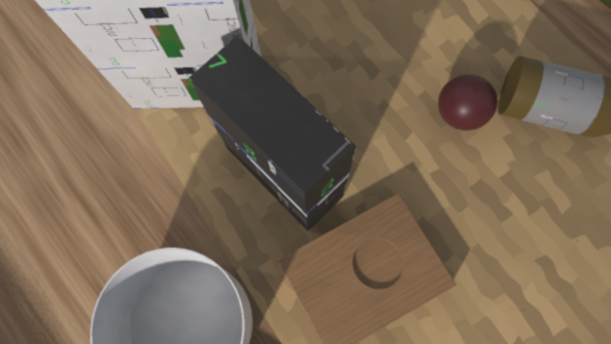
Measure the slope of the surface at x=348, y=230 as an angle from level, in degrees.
roughly 0°
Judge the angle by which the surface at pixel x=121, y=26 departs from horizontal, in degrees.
roughly 90°
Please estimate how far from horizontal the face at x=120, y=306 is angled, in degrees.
roughly 87°
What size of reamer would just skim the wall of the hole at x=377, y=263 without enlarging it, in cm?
roughly 4cm
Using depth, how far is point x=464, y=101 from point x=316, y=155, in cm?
roughly 16cm
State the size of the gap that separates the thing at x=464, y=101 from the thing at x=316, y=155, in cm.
roughly 10cm
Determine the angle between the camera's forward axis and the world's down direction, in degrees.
roughly 15°
